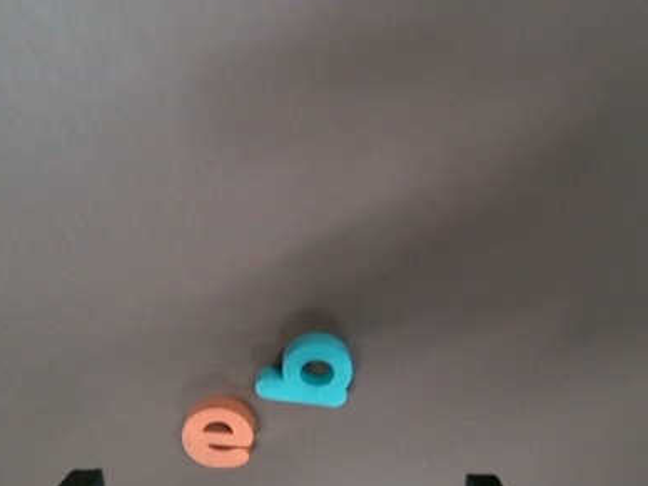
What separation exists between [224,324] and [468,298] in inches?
3.33

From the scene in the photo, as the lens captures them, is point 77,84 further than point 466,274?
No

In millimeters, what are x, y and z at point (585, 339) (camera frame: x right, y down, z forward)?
(94, 35, 230)

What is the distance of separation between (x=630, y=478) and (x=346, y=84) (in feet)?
0.624

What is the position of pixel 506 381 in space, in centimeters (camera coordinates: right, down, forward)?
(6.7, 5.1, 23.4)

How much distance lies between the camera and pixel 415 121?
0.202 meters

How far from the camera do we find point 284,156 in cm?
20.4

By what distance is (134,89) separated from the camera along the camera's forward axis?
0.196 metres

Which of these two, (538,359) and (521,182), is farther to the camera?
(538,359)

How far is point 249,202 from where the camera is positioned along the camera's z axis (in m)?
0.209

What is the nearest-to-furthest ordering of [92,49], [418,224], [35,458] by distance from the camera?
[92,49]
[418,224]
[35,458]

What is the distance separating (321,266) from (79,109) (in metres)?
0.090

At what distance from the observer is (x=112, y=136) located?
20.0 centimetres

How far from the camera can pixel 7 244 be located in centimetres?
21.0

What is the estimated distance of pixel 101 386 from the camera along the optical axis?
0.229 m

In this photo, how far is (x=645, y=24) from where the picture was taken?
0.195 m

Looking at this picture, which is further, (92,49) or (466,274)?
(466,274)

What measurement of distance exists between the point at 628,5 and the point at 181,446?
0.211 meters

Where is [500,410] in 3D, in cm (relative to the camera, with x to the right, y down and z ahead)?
(6.6, 6.2, 23.8)

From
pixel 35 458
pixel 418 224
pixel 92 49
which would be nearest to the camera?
pixel 92 49

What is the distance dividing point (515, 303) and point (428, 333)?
3.2 cm

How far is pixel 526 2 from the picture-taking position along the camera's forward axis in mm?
192

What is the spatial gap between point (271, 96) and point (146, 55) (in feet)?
0.127
